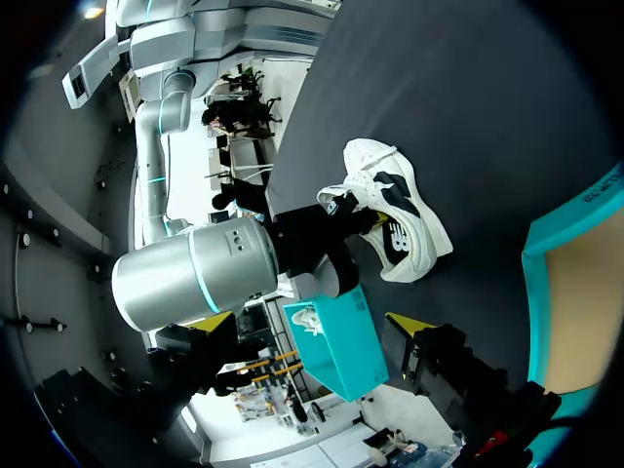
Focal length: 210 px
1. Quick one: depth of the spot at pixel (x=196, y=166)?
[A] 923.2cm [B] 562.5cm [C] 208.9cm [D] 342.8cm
[D]
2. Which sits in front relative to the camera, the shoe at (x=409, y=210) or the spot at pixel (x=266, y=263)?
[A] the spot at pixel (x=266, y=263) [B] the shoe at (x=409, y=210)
[A]
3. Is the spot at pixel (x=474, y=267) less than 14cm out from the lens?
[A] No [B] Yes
[A]
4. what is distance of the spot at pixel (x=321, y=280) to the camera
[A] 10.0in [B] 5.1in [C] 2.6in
[A]
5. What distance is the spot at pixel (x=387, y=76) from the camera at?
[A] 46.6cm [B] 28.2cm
[B]
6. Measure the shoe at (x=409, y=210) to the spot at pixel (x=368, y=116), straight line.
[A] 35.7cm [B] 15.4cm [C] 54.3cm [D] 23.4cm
[D]
